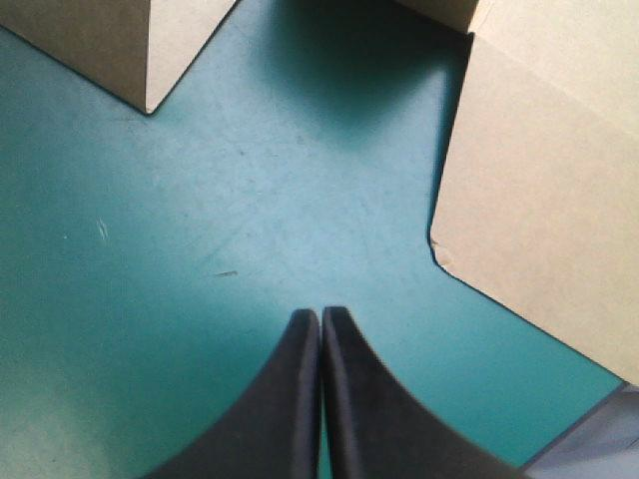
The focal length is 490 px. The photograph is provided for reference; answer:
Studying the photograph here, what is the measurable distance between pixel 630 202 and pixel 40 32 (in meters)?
0.26

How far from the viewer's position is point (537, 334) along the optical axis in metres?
0.21

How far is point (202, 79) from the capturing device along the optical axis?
210 millimetres

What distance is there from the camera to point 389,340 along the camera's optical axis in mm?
200

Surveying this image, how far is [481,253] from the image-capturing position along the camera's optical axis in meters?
0.21

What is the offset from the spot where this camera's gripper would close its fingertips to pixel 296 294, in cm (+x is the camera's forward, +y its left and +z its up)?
(7.8, 0.9, -0.1)

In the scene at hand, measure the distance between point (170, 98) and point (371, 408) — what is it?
167 mm

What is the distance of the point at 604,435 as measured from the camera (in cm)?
20.5

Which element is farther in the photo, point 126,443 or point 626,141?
point 626,141

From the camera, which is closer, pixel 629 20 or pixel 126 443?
pixel 126 443

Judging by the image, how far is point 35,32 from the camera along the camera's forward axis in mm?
198

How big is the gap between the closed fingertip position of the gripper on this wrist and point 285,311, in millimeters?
78

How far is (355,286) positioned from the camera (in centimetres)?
20.2

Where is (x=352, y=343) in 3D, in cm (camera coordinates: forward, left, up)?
(9.6, -0.7, -2.5)

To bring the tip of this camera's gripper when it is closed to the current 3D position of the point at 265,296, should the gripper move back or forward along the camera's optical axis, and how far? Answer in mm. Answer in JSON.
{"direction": "forward", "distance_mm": 76}

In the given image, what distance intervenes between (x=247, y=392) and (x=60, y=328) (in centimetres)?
13.2

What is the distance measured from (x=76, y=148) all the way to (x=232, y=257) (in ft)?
0.25

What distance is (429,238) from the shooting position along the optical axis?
21.1 centimetres

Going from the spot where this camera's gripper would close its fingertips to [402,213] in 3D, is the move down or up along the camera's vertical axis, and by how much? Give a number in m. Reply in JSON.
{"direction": "up", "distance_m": 0.032}

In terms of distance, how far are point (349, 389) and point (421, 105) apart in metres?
0.17

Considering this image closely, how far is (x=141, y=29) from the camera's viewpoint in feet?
0.59

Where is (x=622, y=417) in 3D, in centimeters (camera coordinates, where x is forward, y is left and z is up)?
(20.8, -12.8, -8.5)

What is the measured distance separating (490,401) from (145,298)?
14.3 cm

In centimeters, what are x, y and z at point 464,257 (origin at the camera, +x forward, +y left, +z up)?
(21.1, -6.4, -1.8)
